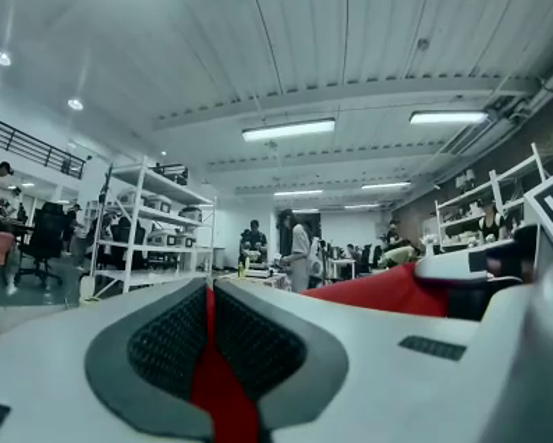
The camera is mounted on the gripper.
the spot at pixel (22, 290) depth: 3.8 feet
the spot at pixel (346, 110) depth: 8.9 feet
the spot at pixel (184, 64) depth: 5.3 feet
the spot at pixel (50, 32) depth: 2.0 feet
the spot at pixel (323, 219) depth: 20.8 feet
